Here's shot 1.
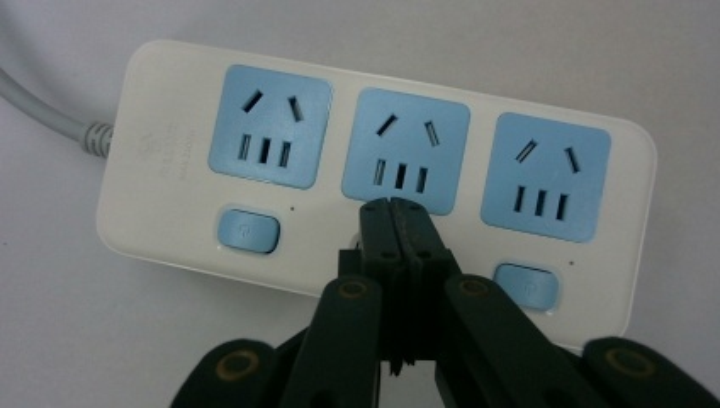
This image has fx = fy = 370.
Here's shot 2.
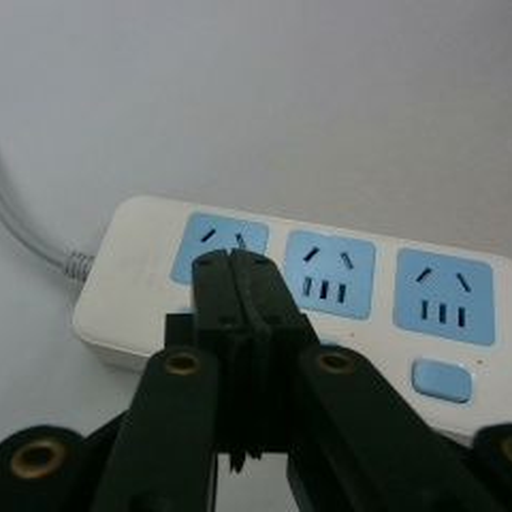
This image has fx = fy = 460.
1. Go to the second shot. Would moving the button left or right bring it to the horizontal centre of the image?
left
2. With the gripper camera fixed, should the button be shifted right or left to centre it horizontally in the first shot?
right
